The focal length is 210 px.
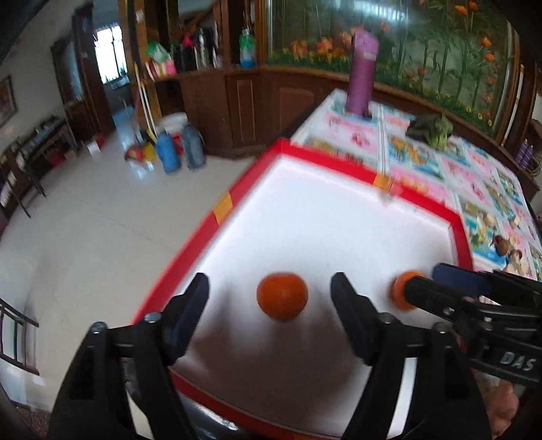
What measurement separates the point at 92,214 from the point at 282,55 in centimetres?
182.7

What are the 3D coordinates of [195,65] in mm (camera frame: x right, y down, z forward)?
(-545, -1177, 1155)

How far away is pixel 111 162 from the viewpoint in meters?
1.73

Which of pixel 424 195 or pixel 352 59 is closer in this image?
pixel 424 195

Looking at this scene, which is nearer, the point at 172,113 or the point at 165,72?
the point at 165,72

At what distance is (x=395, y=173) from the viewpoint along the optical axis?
0.27 m

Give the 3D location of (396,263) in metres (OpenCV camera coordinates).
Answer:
(0.120, 0.038, 0.166)

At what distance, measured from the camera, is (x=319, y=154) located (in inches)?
9.15

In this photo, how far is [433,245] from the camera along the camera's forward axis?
0.18 meters

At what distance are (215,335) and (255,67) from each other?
4.738 ft

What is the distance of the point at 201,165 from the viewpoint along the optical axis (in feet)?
4.95

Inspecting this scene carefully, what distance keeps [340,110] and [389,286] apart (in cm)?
44.1

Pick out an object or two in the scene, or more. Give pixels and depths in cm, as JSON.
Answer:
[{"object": "orange", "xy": [282, 296], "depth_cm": 11.6}]

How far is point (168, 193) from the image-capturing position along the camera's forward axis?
1.35 m

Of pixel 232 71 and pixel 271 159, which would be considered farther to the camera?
pixel 232 71

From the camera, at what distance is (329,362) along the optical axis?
0.379ft

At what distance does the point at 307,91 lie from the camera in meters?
1.09

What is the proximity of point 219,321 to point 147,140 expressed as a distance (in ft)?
7.12
